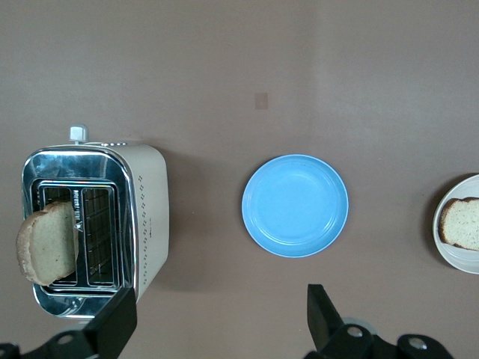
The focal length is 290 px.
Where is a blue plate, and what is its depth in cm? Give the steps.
Position in the image: (294, 206)
Endpoints: (241, 206), (348, 206)
Span in the image = 348 - 241 = 107 px
True span ≈ 19.9 cm
Depth = focal length * true span / span in the image = 290 * 19.9 / 107 = 53.9 cm
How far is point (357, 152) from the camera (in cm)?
54.5
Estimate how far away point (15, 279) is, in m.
0.601
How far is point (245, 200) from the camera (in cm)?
54.4
